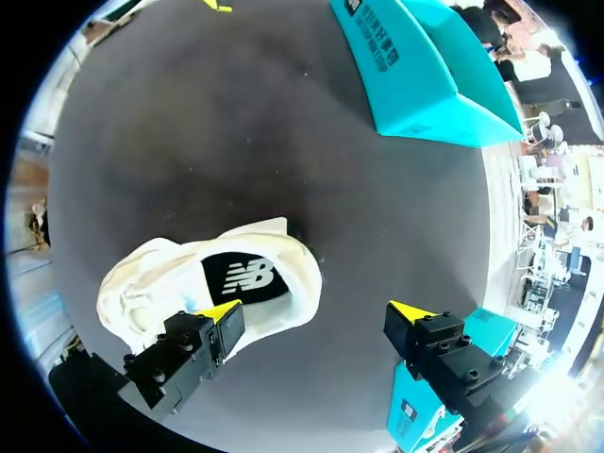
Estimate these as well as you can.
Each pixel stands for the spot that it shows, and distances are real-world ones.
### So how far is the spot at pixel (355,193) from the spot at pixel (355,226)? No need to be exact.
0.04 m

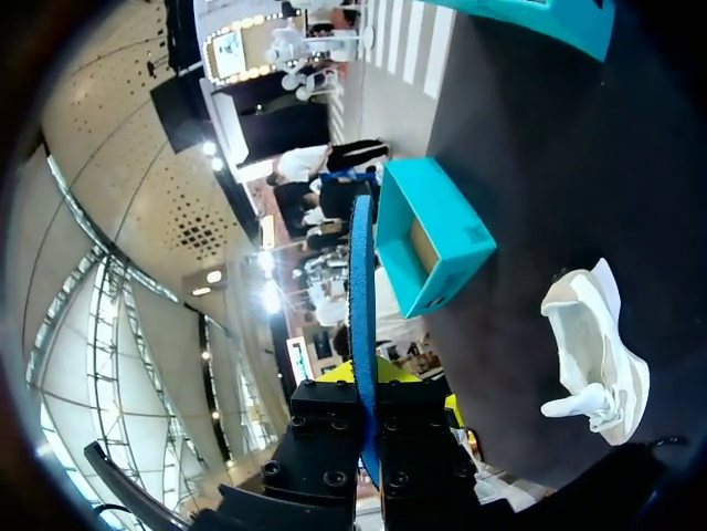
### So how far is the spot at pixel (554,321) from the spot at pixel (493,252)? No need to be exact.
0.24 m

